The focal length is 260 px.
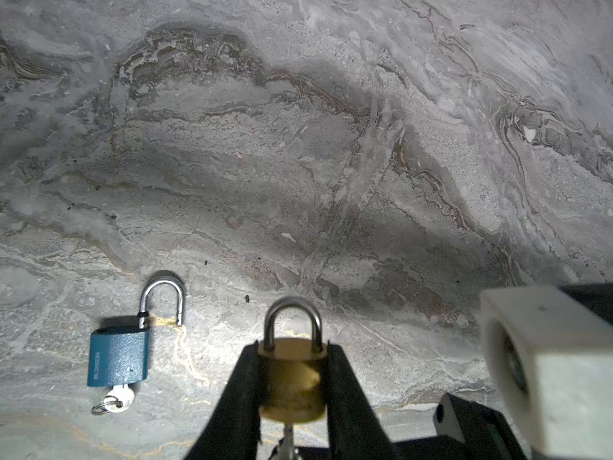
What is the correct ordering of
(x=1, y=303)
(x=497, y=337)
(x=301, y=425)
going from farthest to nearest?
(x=1, y=303) > (x=497, y=337) > (x=301, y=425)

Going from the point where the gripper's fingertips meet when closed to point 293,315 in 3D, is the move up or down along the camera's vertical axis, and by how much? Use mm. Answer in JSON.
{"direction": "down", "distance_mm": 26}

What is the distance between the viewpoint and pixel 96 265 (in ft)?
0.617

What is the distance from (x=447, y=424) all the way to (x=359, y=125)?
0.728 ft

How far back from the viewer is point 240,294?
222 millimetres

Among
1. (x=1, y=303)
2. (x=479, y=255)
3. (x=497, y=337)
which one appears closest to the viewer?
(x=497, y=337)

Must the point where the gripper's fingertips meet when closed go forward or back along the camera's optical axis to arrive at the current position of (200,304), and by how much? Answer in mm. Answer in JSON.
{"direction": "forward", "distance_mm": 116}

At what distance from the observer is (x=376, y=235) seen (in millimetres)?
263

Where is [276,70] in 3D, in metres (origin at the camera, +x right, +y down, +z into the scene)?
(-0.028, -0.136, 0.226)

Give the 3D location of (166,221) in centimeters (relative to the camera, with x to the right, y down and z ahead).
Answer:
(-11.4, -0.7, 20.2)

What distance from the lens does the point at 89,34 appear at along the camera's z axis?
18.0 centimetres

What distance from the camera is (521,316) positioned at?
73 mm

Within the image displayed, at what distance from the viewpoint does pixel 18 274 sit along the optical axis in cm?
17.3

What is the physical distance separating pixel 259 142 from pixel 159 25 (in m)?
0.117

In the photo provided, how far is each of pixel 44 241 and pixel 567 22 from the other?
628mm

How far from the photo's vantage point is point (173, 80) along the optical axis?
20.0 cm

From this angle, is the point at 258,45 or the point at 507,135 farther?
the point at 507,135

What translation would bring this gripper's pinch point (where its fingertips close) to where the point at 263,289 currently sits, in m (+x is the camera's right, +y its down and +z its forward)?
(-0.034, 0.002, 0.131)

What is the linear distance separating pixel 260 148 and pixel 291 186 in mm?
42

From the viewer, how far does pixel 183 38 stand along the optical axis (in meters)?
0.201

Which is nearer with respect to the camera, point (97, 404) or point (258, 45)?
point (97, 404)

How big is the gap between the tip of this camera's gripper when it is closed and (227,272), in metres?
0.137

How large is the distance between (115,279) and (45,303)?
0.149 feet

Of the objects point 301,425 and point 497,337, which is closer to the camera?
point 301,425

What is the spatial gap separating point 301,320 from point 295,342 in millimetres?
151

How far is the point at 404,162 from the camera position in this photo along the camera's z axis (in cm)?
27.1

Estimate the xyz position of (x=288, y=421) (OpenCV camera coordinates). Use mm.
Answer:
(-5, 46, 69)
